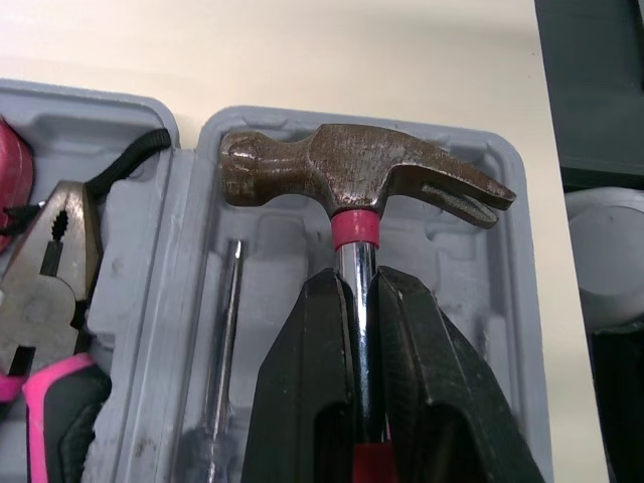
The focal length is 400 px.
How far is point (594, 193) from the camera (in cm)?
25.0
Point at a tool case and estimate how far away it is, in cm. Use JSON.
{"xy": [168, 223], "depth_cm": 13.0}
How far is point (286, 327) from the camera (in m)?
0.08
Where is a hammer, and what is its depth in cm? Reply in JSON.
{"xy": [347, 166], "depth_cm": 10.2}
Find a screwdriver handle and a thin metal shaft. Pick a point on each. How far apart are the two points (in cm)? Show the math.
Screwdriver handle: at (65, 394), depth ≈ 11.3 cm
Thin metal shaft: at (354, 257), depth ≈ 9.6 cm
Gap across the image ≈ 9.1 cm
Depth gap = 11.3 - 9.6 = 1.7 cm
Total distance = √(gap across the image² + depth gap²) = √(9.1² + 1.7²) = 9.3 cm
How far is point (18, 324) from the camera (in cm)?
11.9
